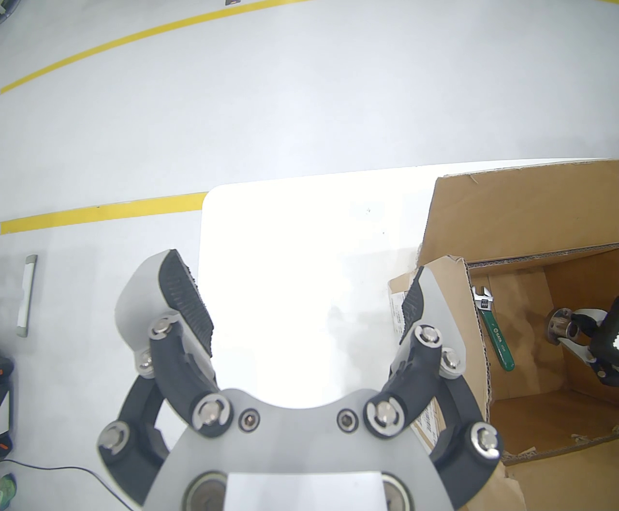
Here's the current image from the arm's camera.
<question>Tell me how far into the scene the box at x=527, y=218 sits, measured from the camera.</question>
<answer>I'd estimate 23.4 centimetres.</answer>
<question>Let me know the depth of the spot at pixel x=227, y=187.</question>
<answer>Maybe 52.4 centimetres.</answer>
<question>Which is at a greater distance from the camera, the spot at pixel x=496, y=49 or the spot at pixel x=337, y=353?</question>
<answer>The spot at pixel x=496, y=49, by depth.</answer>
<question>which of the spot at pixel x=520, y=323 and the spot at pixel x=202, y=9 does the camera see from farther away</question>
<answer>The spot at pixel x=202, y=9, it's more distant.</answer>
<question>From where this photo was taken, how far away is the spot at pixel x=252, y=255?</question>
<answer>It's 48.5 centimetres away.</answer>
